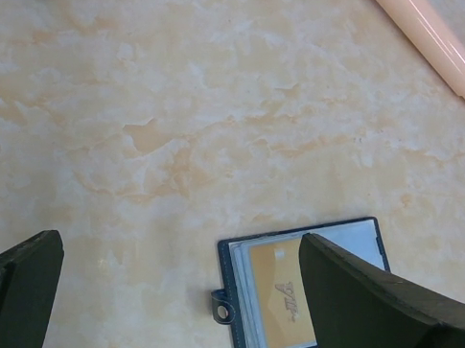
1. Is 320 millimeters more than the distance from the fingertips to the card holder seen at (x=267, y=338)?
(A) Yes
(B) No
A
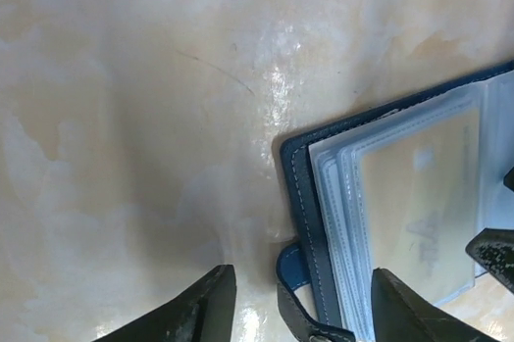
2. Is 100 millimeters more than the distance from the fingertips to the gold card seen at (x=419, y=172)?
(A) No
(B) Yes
B
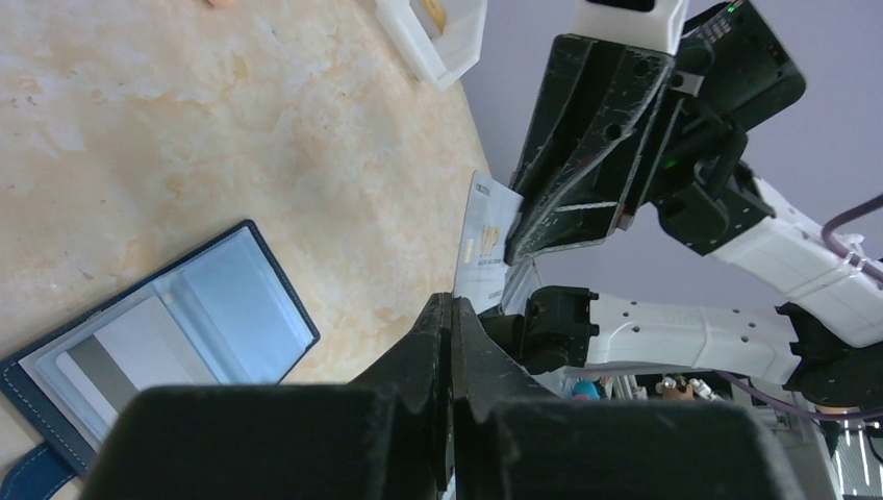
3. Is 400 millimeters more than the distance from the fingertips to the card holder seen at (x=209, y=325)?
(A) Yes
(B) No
A
